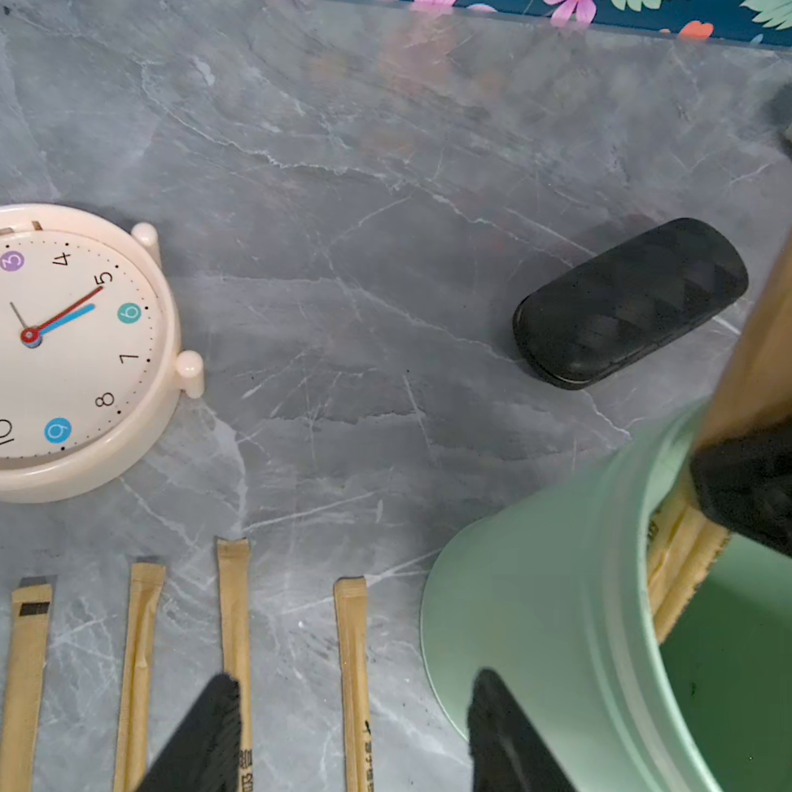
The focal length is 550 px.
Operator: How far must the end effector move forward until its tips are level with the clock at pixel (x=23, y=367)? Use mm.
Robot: About 150 mm.
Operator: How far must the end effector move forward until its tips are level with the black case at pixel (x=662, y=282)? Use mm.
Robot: About 237 mm.
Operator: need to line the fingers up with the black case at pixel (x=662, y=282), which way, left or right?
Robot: Right.
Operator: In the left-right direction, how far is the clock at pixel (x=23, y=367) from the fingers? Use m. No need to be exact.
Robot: Left: 0.14 m.
